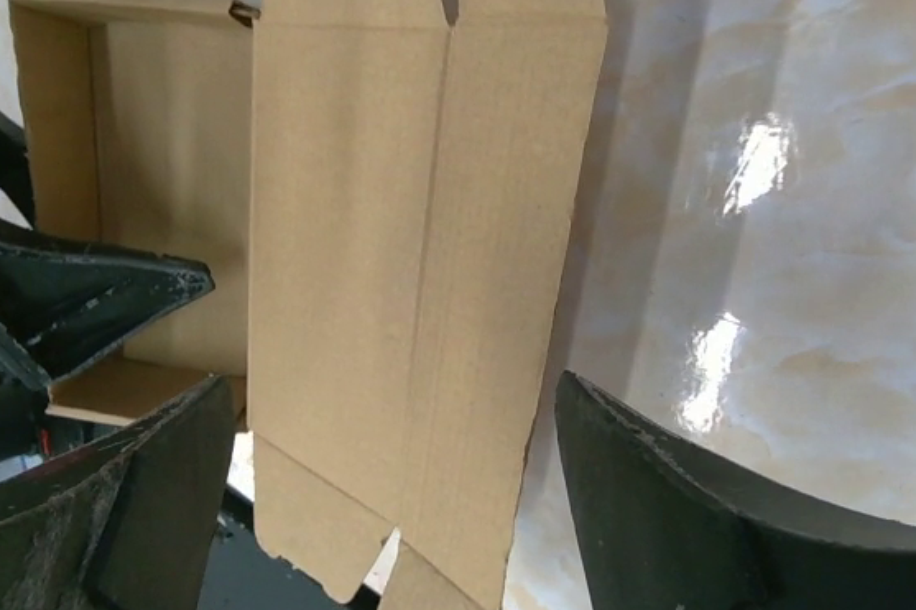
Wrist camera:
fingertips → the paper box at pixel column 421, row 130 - 8.5 cm.
